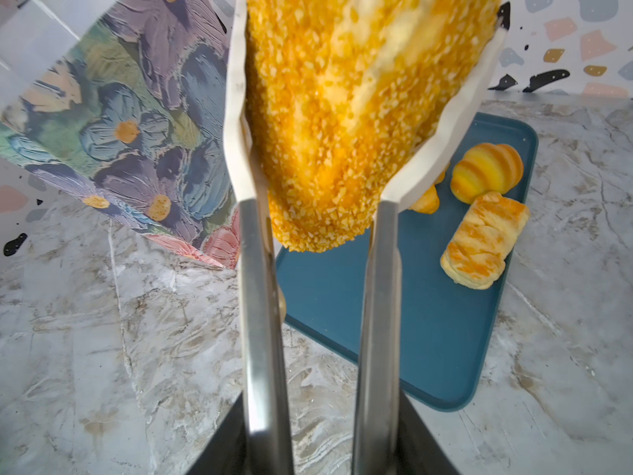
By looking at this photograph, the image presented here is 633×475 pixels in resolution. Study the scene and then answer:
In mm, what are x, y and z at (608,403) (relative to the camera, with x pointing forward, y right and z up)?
(253, 282, -150)

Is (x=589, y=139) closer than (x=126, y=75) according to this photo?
No

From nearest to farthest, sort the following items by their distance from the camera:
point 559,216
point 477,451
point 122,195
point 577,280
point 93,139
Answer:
point 93,139, point 122,195, point 477,451, point 577,280, point 559,216

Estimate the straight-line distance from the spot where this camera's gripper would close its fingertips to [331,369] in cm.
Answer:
24.4

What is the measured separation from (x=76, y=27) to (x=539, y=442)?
1.914 ft

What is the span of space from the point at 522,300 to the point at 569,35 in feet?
1.14

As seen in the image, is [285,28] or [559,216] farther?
[559,216]

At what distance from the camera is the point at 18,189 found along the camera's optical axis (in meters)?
0.56

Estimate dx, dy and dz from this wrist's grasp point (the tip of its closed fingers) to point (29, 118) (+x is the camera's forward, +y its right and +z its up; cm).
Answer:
(8.1, -18.6, 12.2)

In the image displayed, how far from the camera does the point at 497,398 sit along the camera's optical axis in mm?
273

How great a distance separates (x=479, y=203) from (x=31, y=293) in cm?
71.7

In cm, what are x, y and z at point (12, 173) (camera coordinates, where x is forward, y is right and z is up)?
(54.5, -61.0, 12.0)

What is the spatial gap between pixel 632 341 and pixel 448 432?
20.6 centimetres

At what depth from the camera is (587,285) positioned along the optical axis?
0.962ft

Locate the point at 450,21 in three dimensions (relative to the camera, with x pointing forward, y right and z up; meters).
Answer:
(0.071, 0.036, 0.055)

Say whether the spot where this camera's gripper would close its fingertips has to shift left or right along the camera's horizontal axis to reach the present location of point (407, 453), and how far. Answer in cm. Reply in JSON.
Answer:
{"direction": "right", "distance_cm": 1.9}

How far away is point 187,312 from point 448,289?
354 mm

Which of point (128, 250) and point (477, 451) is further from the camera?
point (128, 250)

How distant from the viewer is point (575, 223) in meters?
0.32

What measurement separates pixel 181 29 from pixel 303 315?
0.31 m

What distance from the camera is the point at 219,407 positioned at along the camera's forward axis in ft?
1.08

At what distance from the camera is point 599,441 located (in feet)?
0.80

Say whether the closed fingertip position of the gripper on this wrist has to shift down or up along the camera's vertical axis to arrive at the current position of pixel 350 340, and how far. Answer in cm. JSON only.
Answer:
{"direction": "down", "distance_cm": 6.7}

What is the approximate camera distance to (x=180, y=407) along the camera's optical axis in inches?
13.42

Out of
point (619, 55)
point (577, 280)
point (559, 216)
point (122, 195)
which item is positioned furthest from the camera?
point (619, 55)

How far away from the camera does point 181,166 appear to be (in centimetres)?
27.5

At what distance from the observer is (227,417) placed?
6.2 cm
